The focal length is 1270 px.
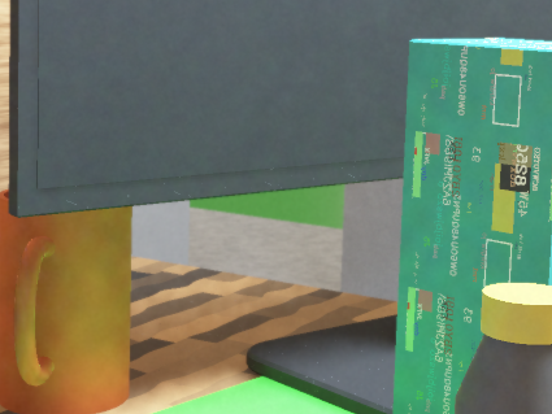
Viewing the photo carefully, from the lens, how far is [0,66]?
98.4 centimetres

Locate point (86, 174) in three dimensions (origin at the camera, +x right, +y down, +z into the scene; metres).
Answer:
(-0.083, -0.014, 0.556)

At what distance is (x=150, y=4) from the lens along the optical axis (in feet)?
1.84

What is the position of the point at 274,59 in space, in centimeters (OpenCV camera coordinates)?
(-0.1, -7.2, 61.2)

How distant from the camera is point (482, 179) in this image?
0.49 m

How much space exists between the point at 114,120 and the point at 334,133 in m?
0.13

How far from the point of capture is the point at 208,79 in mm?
589

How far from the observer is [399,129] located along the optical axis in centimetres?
67.3

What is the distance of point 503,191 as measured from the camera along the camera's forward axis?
489mm

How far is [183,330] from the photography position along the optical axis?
2.681 ft

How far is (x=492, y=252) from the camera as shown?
1.625ft

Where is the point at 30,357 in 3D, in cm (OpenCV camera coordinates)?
(-11.7, 7.2, 61.3)

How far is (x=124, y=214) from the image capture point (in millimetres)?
656
